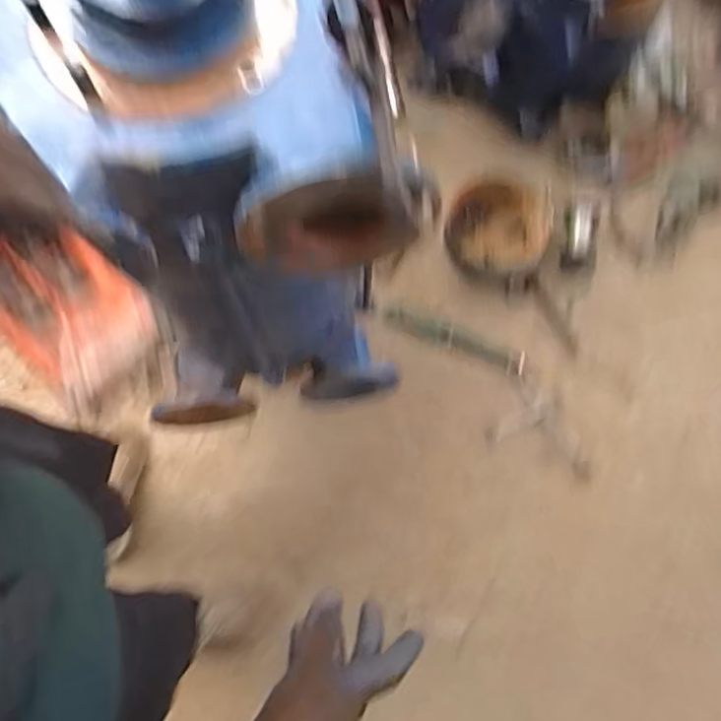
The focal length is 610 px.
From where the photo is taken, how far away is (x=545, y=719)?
1.234m

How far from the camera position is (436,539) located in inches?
53.38

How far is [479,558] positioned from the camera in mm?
1341

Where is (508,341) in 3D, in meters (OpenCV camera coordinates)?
(0.363, -0.047, 1.492)

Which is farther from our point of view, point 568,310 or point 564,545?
point 568,310

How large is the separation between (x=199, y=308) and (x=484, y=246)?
0.953 meters

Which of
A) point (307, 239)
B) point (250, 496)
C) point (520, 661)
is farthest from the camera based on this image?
point (250, 496)

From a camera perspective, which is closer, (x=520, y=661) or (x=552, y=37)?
(x=520, y=661)

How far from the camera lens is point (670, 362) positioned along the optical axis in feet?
4.722

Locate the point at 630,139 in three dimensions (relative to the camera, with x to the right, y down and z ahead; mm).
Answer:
(728, -596, 1643)

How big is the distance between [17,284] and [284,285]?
1.858 feet

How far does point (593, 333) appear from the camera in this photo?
148.2cm

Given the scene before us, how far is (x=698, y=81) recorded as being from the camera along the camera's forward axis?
69.94 inches

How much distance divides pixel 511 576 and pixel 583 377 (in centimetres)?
49.0

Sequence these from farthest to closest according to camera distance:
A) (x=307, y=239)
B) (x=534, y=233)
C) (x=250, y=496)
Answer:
(x=534, y=233), (x=250, y=496), (x=307, y=239)

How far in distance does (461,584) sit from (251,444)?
0.554 m

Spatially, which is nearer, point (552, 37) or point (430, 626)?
point (430, 626)

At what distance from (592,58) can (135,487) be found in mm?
1480

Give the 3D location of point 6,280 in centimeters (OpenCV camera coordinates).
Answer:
(-20.4, -4.6, 35.1)

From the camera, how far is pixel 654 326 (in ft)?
4.826

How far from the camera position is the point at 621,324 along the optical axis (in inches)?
58.17

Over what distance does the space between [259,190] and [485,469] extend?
104.9 cm

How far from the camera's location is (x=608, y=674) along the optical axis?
49.89 inches
